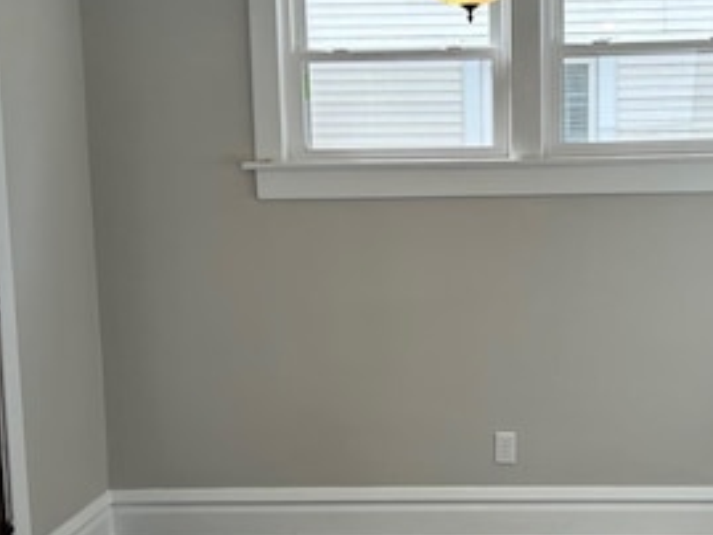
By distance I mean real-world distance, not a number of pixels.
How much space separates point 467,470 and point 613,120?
1479 millimetres

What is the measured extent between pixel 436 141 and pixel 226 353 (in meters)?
1.17

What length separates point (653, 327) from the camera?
422cm

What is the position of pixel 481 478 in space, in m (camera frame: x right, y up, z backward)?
(0.50, -0.84, -4.42)

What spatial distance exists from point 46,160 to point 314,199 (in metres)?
0.96

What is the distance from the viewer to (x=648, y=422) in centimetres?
426

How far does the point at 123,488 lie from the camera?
464 cm

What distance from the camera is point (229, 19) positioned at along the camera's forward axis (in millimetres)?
4360

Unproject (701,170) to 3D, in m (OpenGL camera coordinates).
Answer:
(1.28, 0.36, -4.08)

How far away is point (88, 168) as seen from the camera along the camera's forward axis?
177 inches

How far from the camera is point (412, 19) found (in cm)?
430

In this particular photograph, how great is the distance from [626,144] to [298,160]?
1.25 metres

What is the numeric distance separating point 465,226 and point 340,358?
0.72 m

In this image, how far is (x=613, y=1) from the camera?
164 inches

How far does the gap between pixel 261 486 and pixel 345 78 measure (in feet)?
5.41

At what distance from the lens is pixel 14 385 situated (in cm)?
388

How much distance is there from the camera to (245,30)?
435 cm

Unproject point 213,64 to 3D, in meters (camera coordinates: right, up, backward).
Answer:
(-0.53, 0.76, -4.40)
